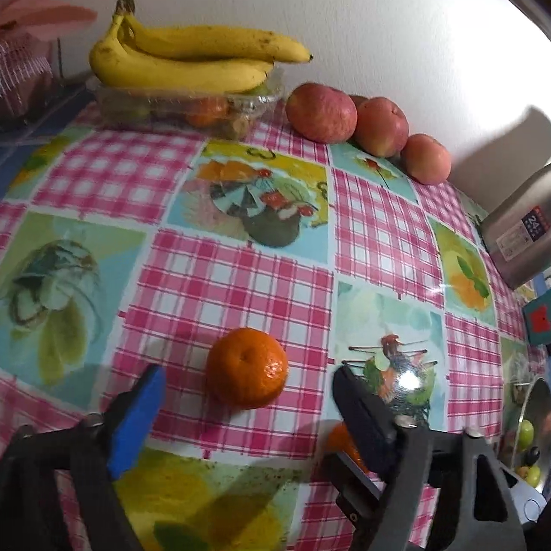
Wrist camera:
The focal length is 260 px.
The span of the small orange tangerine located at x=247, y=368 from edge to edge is 4 cm.
